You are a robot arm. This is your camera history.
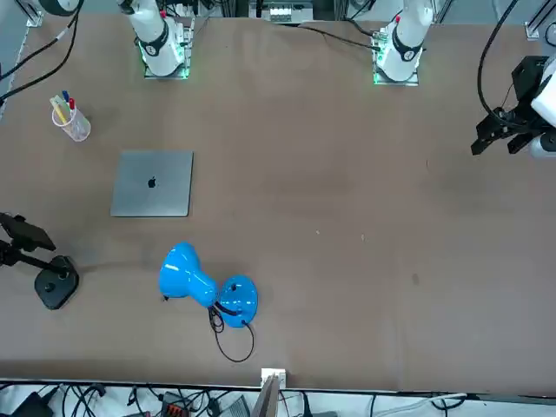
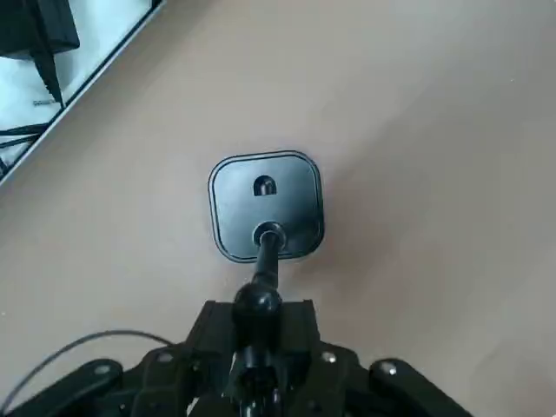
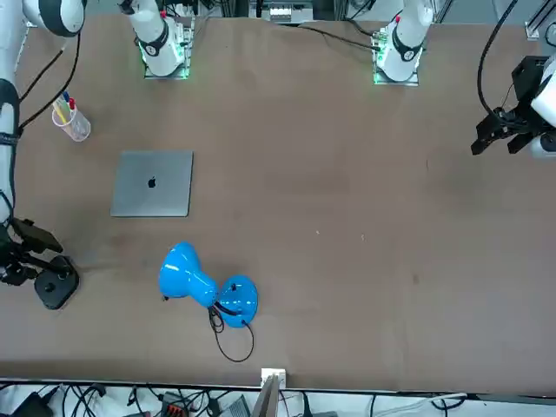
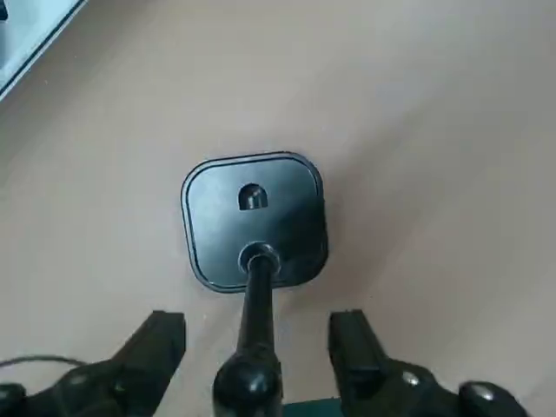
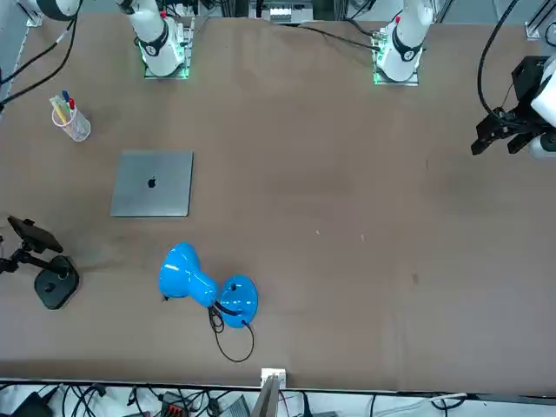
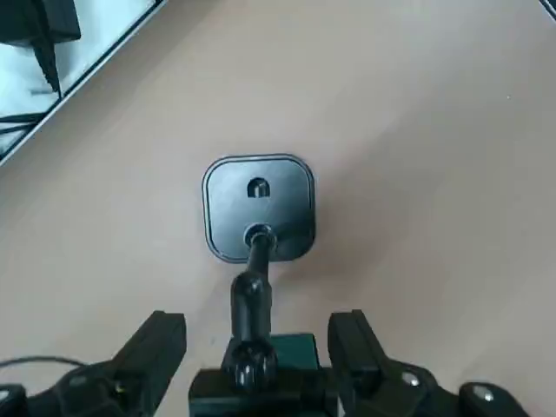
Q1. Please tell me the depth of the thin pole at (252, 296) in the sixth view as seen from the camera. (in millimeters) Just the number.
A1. 182

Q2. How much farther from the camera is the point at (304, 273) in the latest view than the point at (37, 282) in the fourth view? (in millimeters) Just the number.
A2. 89

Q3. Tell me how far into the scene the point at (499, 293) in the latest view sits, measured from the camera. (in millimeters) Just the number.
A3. 410

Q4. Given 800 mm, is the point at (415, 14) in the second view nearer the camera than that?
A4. Yes

